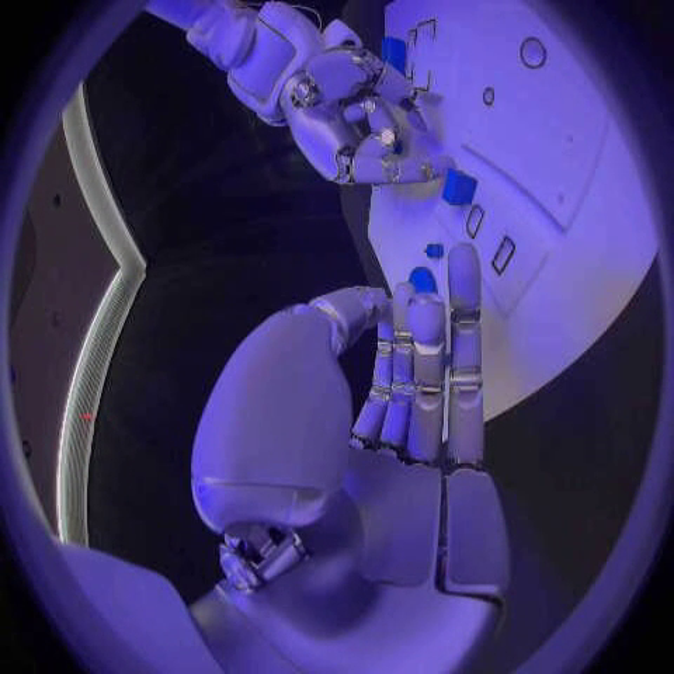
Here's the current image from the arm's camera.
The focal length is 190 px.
Q1. The surface at x=489, y=428 or the surface at x=406, y=153: which one is farther away from the camera?
A1. surface at x=406, y=153

Q2. The surface at x=486, y=302 or the surface at x=433, y=256: which one is farther away from the camera?
A2. surface at x=433, y=256

Q3. The surface at x=459, y=232 or the surface at x=416, y=204: which one is farther away from the camera?
A3. surface at x=416, y=204

Q4. Where along the depth axis is the surface at x=490, y=327, counting from the camera? Answer in centimetres. Digits only.
A4. 13.7

Q5. Taking depth into account, what's the distance between the surface at x=486, y=302 and the surface at x=489, y=428? Answer in centimetres. Digits only.
A5. 9.9

